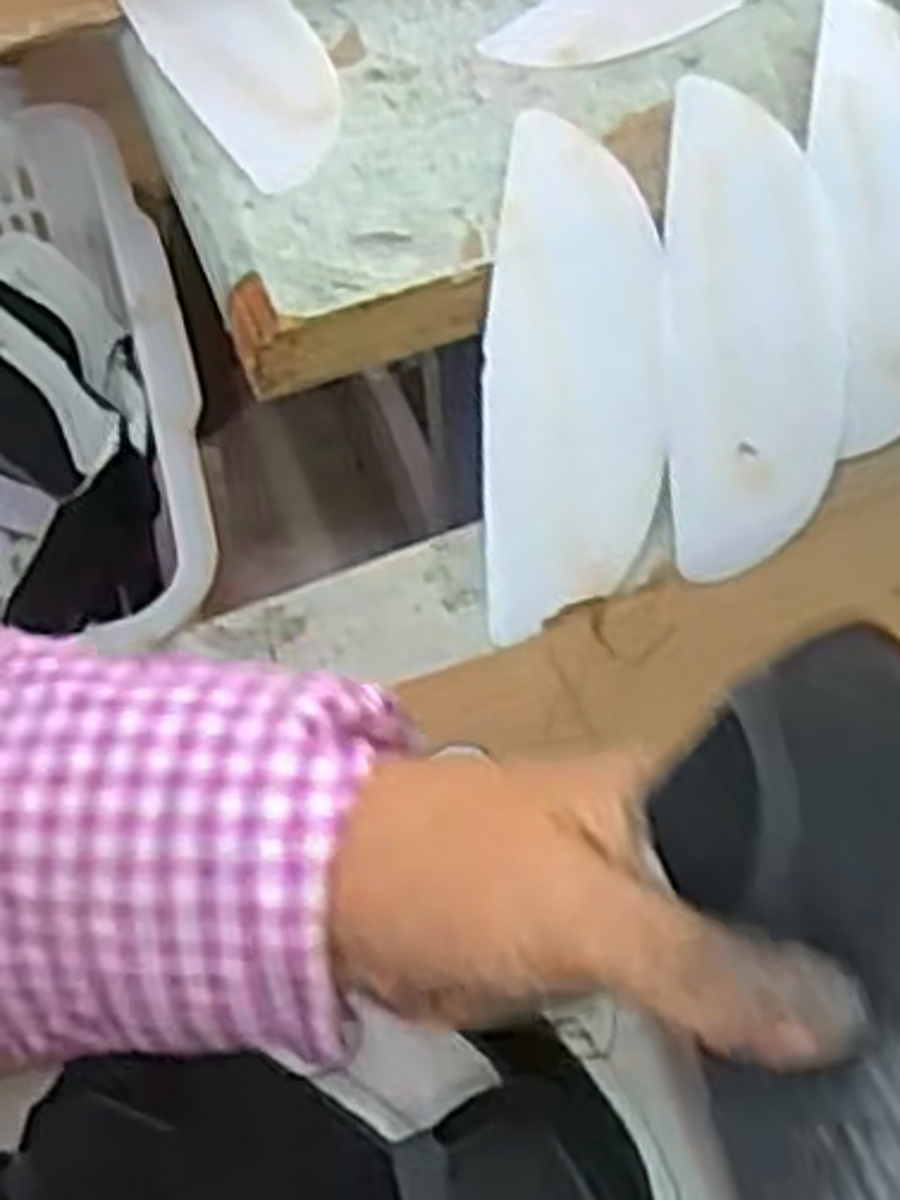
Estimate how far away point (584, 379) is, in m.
0.575
